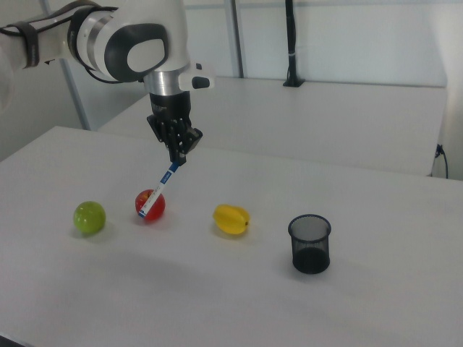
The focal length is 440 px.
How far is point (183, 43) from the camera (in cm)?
74.5
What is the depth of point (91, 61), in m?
0.69
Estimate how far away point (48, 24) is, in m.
0.68
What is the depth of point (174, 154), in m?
0.93
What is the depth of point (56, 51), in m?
0.70
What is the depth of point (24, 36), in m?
0.65
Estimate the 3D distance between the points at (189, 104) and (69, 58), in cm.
22.6
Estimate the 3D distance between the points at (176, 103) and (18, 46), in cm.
27.1
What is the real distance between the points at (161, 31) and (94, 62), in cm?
11.5
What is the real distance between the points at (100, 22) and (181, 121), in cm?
23.5
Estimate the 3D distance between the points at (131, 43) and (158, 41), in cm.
5.0
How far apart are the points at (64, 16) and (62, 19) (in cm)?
0.6
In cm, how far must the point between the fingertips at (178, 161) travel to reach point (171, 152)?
2.7
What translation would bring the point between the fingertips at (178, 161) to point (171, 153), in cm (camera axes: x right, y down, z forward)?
-1.3, -1.6, -1.7
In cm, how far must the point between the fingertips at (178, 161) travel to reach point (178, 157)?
2.8
